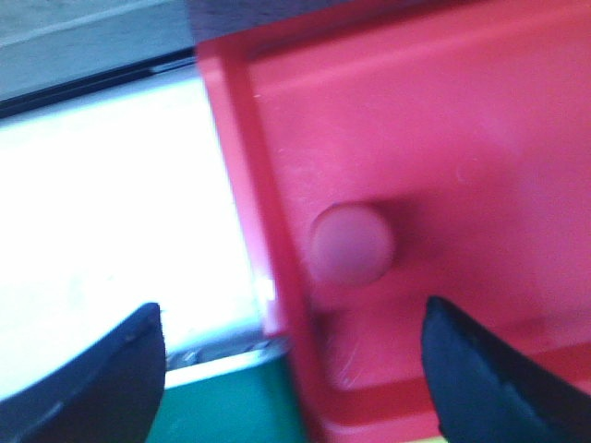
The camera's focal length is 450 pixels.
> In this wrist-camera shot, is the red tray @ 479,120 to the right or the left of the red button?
right
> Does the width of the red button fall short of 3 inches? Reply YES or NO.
YES
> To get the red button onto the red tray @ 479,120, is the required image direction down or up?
up
